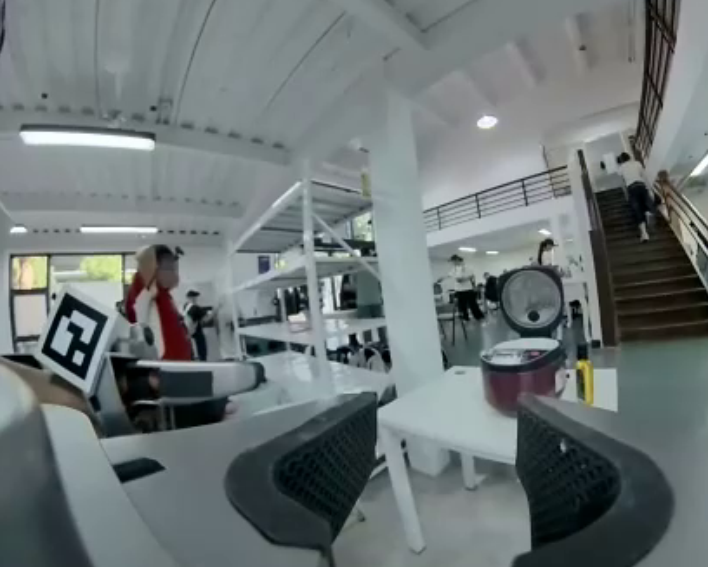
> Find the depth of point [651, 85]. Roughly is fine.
1.5 meters
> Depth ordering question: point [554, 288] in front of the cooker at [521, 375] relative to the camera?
No
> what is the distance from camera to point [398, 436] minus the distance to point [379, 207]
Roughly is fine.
-0.7 meters
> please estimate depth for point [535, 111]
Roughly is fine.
4.6 meters
